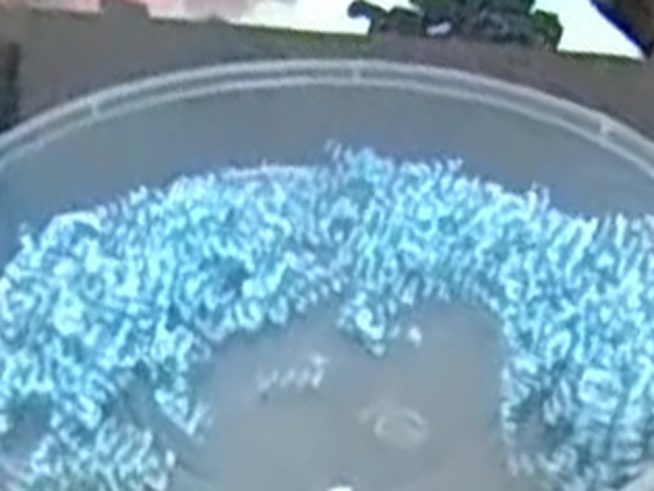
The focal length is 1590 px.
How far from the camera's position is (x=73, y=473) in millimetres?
410

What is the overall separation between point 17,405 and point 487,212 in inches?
6.22

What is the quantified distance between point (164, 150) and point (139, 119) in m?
0.015

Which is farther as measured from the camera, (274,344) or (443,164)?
(443,164)

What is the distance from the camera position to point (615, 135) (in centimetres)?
49.3

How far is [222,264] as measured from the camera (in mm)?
477

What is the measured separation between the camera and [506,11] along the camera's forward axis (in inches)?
33.97

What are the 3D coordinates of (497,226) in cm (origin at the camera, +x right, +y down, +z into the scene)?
(5.2, -0.6, 48.8)

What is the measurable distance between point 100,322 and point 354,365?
7.4 cm

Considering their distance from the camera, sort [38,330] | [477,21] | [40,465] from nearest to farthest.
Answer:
[40,465], [38,330], [477,21]

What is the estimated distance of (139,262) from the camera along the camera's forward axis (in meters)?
0.475

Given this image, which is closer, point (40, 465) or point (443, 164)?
point (40, 465)

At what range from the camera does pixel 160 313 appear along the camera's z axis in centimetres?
45.8

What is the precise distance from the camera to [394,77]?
52.6 cm

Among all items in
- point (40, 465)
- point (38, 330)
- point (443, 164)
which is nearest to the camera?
point (40, 465)

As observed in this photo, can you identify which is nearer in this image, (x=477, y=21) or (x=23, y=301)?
(x=23, y=301)

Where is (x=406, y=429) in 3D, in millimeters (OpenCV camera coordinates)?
(21, 50, 431)

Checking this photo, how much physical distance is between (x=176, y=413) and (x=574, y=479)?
10.7 centimetres

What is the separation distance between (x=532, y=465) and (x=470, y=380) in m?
0.039

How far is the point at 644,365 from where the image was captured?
42.8 centimetres

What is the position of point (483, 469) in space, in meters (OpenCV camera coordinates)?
(0.041, 0.058, 0.417)

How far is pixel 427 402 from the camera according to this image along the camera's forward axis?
1.434 ft
